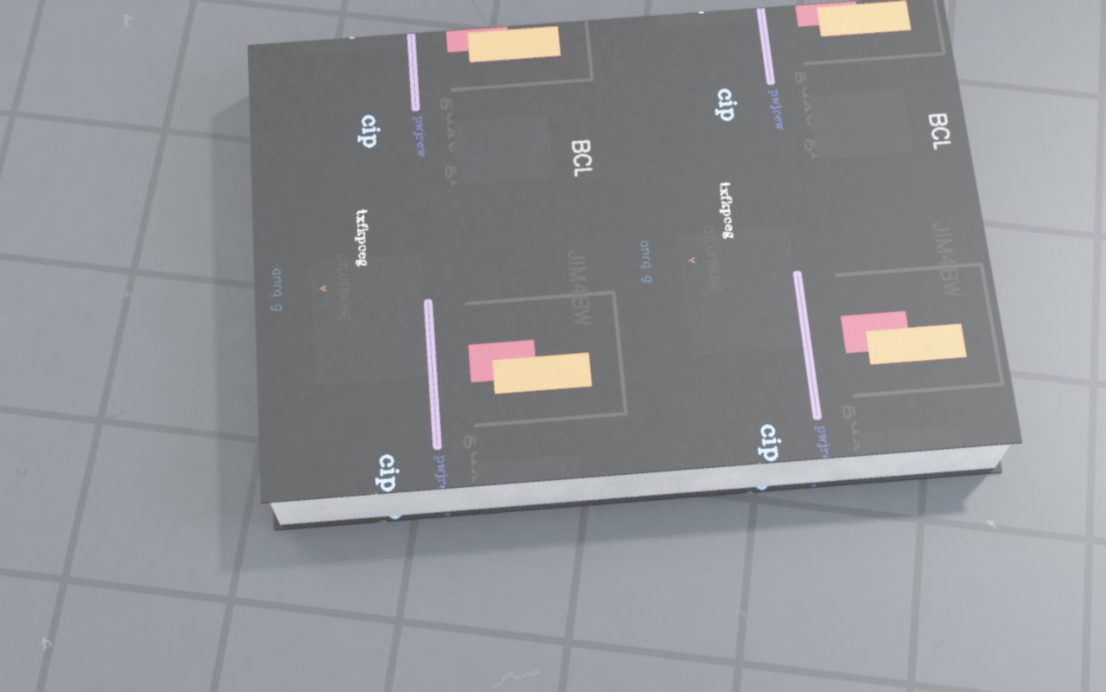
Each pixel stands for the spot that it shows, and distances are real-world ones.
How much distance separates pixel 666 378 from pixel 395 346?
0.081 metres

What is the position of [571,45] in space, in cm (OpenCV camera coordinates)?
(0.6, -9.5, 62.1)

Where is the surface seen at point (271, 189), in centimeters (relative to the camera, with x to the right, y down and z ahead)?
(-8.6, -4.8, 60.3)

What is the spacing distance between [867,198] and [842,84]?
40 millimetres

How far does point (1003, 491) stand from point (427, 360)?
0.179 meters

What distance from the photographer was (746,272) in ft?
1.942

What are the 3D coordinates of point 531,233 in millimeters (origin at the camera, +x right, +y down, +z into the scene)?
(-6, -34, 597)

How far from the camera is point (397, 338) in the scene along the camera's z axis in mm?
584

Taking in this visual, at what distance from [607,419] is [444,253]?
72 mm

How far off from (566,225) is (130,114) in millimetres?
155

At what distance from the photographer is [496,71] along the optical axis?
24.31 inches

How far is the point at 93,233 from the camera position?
62.9 cm

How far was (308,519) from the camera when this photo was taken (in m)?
0.590

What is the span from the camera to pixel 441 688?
0.575 m

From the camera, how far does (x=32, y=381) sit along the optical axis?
2.004 ft

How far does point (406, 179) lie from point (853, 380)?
14.8 cm

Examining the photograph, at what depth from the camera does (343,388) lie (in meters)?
0.579

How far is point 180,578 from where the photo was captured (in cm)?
58.8
